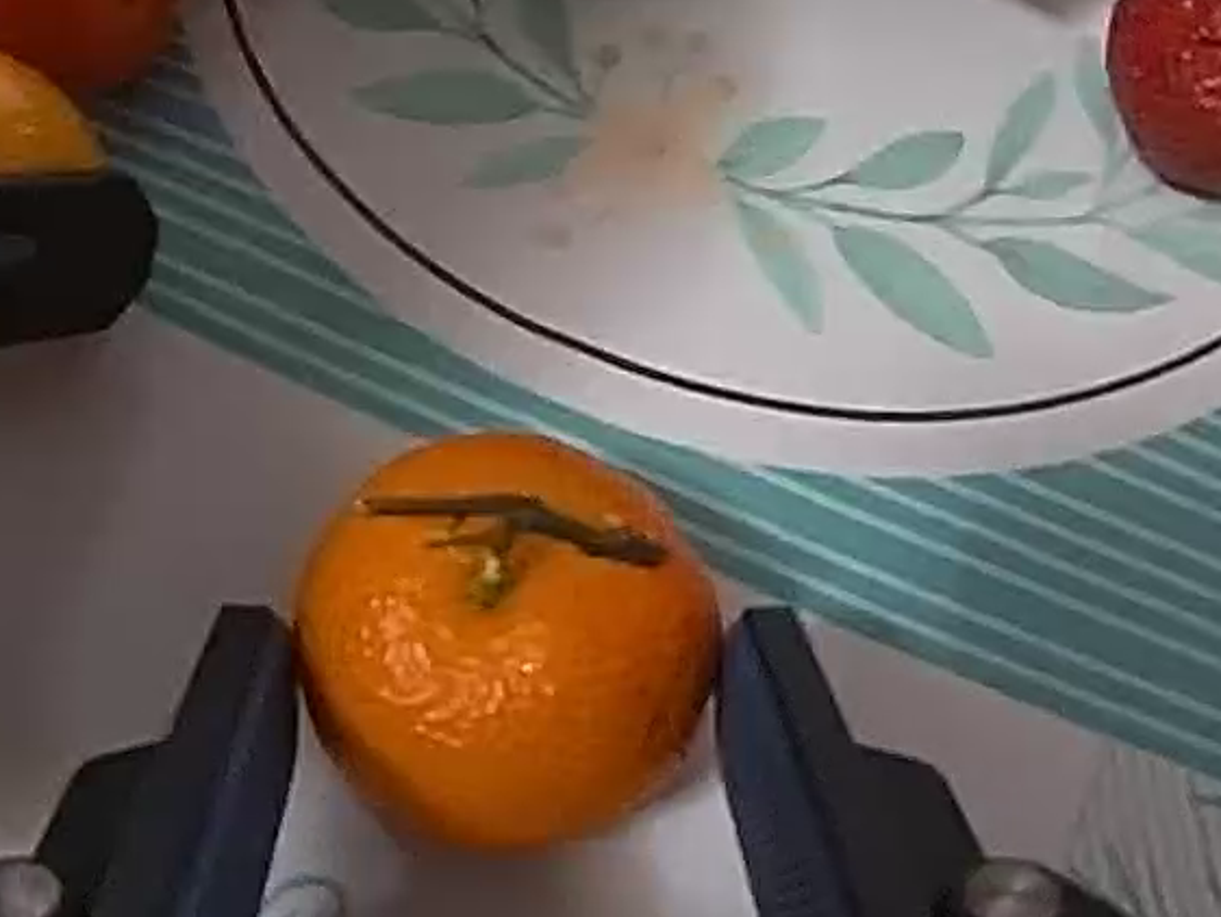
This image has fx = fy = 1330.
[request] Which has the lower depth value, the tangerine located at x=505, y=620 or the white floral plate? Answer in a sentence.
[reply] Of the tangerine located at x=505, y=620 and the white floral plate, the lower depth value goes to the tangerine.
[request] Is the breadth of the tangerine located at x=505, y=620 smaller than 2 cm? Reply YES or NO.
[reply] NO.
